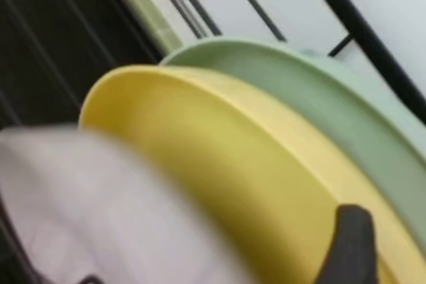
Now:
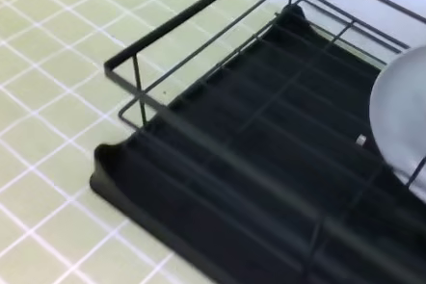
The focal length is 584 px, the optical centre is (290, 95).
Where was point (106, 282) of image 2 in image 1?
out of view
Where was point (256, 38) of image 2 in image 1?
out of view
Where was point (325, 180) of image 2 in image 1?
out of view
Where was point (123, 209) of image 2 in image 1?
out of view
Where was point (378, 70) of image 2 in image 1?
[148, 52]
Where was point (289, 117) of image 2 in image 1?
out of view
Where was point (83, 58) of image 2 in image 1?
out of view
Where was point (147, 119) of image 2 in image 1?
out of view
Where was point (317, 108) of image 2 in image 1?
out of view
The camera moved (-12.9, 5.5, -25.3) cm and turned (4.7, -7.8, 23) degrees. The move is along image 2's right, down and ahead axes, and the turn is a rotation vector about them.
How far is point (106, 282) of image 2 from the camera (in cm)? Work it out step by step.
In image 1: out of view, so can't triangulate
Depth ≈ 42.8 cm
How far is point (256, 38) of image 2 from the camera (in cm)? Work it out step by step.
In image 1: out of view, so can't triangulate
Depth ≈ 61.8 cm
